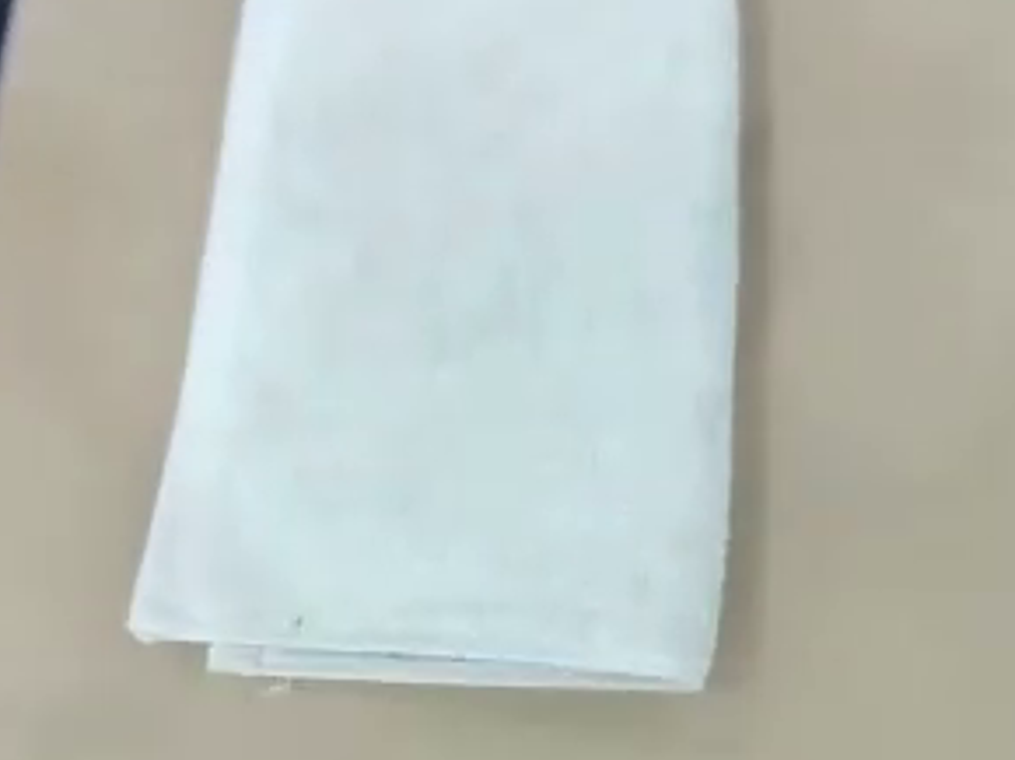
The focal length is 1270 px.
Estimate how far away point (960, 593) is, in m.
0.352
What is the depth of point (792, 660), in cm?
35.7
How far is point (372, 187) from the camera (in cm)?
40.5
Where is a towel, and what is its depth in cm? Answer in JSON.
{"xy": [446, 467], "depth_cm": 38.3}
